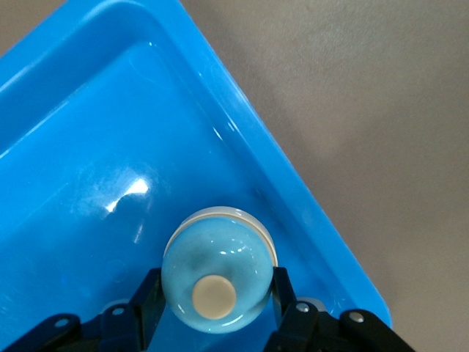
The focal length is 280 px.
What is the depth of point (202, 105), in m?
0.17
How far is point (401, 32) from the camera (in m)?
0.17
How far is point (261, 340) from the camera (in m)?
0.20
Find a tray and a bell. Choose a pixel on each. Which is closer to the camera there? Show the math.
Tray: at (89, 146), depth ~ 18.3 cm
Bell: at (218, 279), depth ~ 12.3 cm
Depths: 12.3 < 18.3
Closer to the camera: bell
